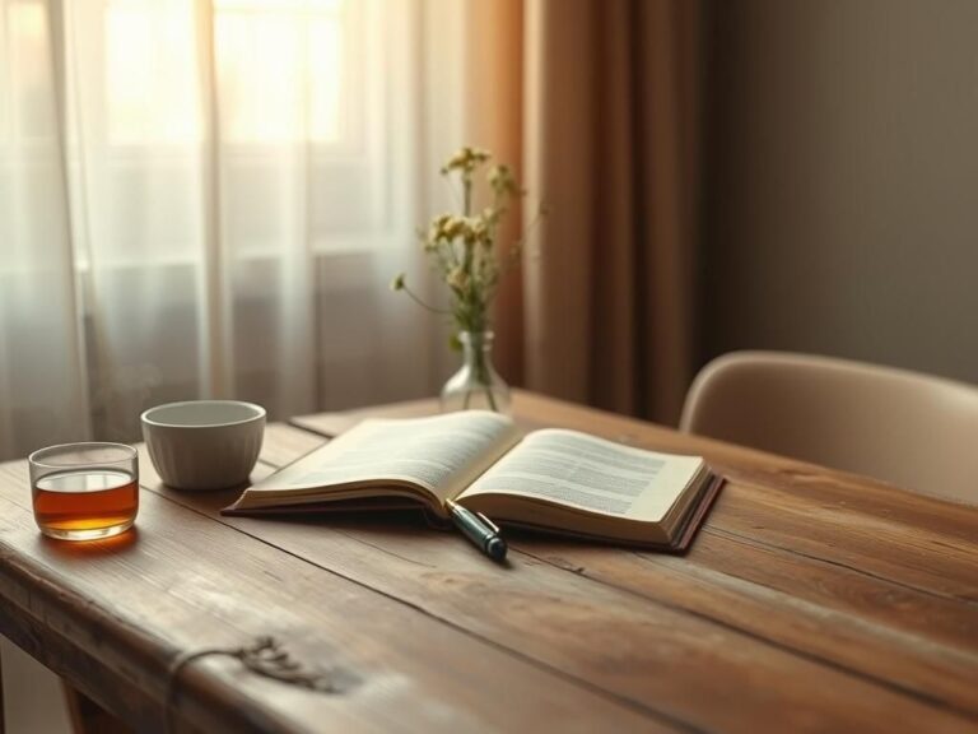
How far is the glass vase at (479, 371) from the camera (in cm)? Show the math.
Edge pixels: (475, 332), (475, 409)
Real size parallel to the image plane ≈ 9.8 cm
Size in pixels = 409 - 332 = 77 px
Focal length ≈ 1250 px
Distance from the camera = focal length * real size / size in pixels = 1250 * 9.8 / 77 = 159.1 cm
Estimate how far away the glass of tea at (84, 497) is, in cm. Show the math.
Edge pixels: (30, 491), (139, 491)
Real size parallel to the image plane ≈ 9.8 cm
Size in pixels = 139 - 30 = 109 px
Distance from the camera = focal length * real size / size in pixels = 1250 * 9.8 / 109 = 112.4 cm
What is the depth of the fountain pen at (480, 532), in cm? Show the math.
Edge pixels: (446, 503), (507, 554)
Real size parallel to the image plane ≈ 7.1 cm
Size in pixels = sqrt((507 - 446)^2 + (554 - 503)^2) = 80 px
Distance from the camera = focal length * real size / size in pixels = 1250 * 7.1 / 80 = 110.9 cm
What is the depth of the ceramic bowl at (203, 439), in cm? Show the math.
Edge pixels: (140, 422), (266, 422)
Real size parallel to the image plane ≈ 12.9 cm
Size in pixels = 266 - 140 = 126 px
Distance from the camera = focal length * real size / size in pixels = 1250 * 12.9 / 126 = 128.0 cm
